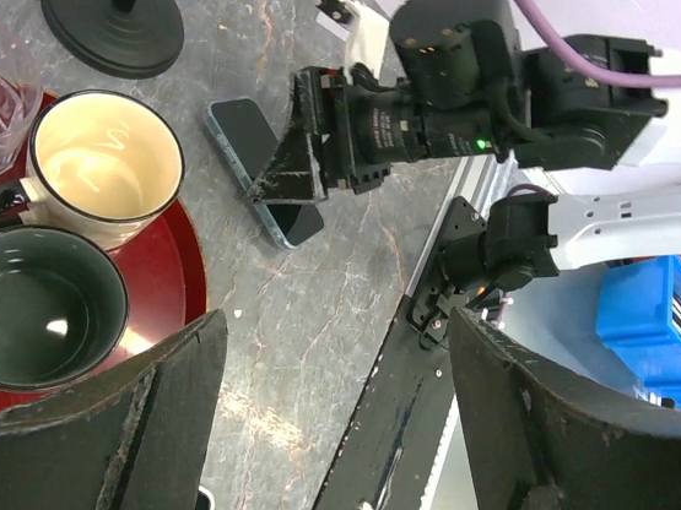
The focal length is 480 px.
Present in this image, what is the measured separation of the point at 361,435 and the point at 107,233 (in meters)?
0.298

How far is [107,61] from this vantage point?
392 millimetres

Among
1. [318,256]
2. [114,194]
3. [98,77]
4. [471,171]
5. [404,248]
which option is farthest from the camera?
[471,171]

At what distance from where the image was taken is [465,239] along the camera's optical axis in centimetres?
55.3

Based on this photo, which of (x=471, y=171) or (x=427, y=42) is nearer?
(x=427, y=42)

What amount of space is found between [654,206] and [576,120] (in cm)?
17.7

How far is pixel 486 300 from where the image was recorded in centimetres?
61.9

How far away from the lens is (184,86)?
0.442 meters

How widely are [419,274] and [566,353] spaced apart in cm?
30.4

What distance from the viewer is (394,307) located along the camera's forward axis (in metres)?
0.530

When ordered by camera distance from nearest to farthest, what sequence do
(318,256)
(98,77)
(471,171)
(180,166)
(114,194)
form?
(180,166)
(114,194)
(98,77)
(318,256)
(471,171)

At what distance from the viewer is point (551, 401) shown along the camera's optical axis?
7.7cm

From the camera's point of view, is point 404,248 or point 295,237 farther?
point 404,248

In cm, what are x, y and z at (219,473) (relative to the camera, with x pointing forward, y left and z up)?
(37.7, 9.6, -17.3)

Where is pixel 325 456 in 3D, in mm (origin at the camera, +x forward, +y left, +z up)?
(436, 13, -184)

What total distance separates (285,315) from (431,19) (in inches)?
10.91

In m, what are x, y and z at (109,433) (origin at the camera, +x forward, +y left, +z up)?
(0.075, 0.036, -0.028)

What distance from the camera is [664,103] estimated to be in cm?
28.7

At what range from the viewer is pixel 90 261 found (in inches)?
11.23

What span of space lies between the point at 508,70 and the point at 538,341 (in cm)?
47.7

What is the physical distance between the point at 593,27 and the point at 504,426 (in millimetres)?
673

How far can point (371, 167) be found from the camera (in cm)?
39.6
